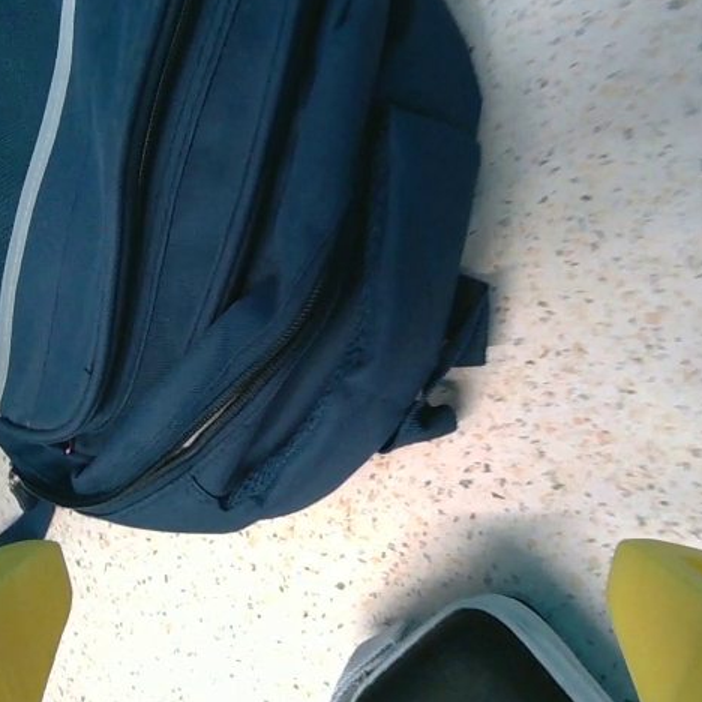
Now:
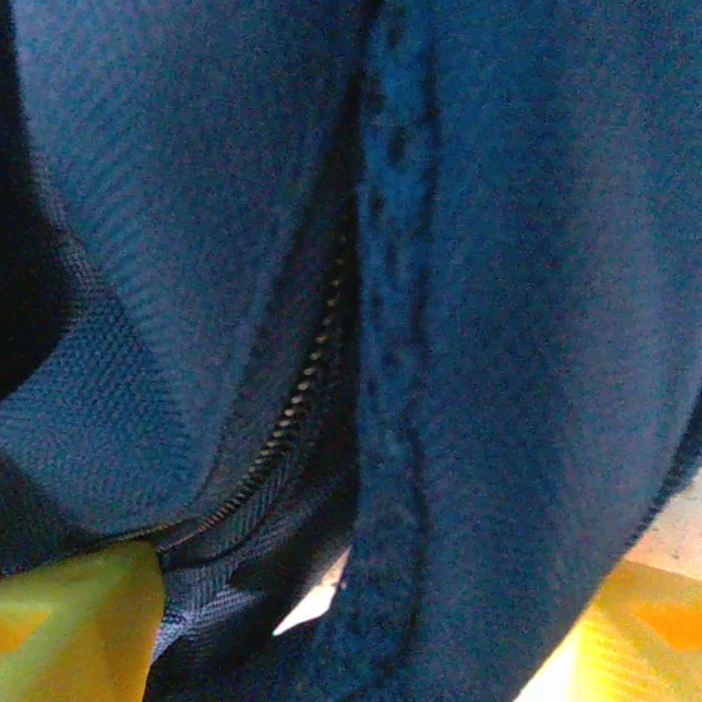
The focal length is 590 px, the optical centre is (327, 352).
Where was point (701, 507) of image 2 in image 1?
[485, 401]
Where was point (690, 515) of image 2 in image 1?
[482, 405]
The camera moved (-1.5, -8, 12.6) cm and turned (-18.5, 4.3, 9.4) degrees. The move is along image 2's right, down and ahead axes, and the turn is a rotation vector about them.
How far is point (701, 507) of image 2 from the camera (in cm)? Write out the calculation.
Match in image 1: (485, 401)
Lens distortion: small
With the camera's turn undone = (485, 401) rotated by (18.5, -4.3, -9.4) degrees = (433, 186)
Shift in y = 186 - 507 = -321 px
Pixels from centre = 186 - 352 = -166 px
Depth = (focal length · move down - pixels from centre · move ahead) / shift = (590 · (-8) - (-166) · 12.6) / (-321) = (-4720 - (-2091.6)) / (-321) = -2628.4 / (-321) = 8.2 cm
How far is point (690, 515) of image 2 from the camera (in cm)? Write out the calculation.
Match in image 1: (482, 405)
Lens distortion: small
With the camera's turn undone = (482, 405) rotated by (18.5, -4.3, -9.4) degrees = (430, 190)
Shift in y = 190 - 515 = -325 px
Pixels from centre = 190 - 352 = -162 px
Depth = (focal length · move down - pixels from centre · move ahead) / shift = (590 · (-8) - (-162) · 12.6) / (-325) = (-4720 - (-2041.2)) / (-325) = -2678.8 / (-325) = 8.2 cm
